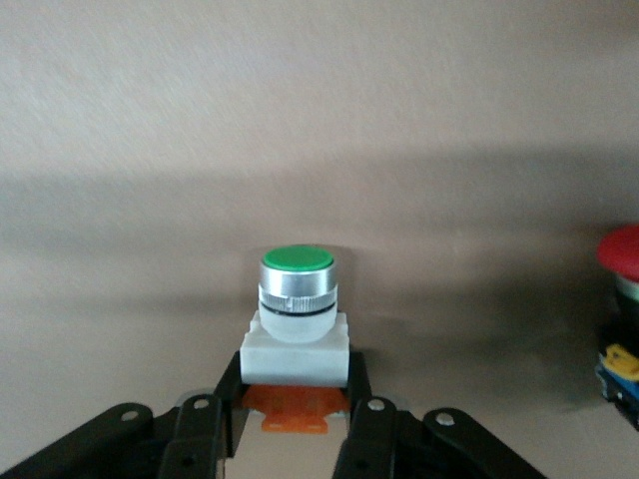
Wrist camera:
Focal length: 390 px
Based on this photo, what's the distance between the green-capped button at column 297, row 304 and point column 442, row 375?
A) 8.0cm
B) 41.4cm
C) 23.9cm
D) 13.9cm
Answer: A) 8.0cm
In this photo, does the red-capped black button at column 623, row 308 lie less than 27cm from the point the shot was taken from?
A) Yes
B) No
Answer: A) Yes
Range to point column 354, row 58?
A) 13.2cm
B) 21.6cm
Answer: A) 13.2cm
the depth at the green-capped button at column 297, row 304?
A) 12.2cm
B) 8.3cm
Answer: A) 12.2cm
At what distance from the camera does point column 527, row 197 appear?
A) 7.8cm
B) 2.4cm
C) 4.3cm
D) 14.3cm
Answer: D) 14.3cm
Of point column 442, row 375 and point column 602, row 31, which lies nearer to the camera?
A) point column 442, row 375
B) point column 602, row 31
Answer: B) point column 602, row 31
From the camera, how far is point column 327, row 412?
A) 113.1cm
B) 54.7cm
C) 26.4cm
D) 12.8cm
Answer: D) 12.8cm
